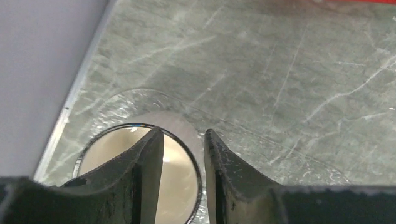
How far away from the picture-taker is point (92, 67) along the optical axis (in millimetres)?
280

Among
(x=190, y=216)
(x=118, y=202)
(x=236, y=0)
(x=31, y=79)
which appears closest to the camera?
(x=118, y=202)

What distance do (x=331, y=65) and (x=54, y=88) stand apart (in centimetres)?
28.6

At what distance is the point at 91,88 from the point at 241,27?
167 mm

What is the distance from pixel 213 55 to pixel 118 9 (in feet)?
0.358

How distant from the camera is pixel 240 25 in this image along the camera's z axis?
267mm

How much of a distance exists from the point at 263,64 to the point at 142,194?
0.210 metres

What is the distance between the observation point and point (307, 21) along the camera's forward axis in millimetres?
264

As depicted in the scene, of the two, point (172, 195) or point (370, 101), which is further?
point (370, 101)

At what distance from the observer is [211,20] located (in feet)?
0.879

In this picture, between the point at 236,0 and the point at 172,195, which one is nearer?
the point at 172,195

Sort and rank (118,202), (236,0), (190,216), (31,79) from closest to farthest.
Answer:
(118,202) → (190,216) → (31,79) → (236,0)

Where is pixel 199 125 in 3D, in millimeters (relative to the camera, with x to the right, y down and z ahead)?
(2, 14, 280)

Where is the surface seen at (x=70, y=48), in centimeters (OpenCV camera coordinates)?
(-13.3, -6.5, 27.5)

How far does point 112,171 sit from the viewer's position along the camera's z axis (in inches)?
3.34

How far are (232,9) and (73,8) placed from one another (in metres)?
0.154

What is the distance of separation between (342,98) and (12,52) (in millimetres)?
298

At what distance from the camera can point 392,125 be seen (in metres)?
0.272

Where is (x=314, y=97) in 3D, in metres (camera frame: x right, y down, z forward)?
(0.117, -0.015, 0.272)

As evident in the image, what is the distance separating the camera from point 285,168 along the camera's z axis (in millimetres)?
281

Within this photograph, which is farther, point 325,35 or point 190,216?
point 325,35

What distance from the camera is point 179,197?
192mm

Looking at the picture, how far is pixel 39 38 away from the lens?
22.7 cm
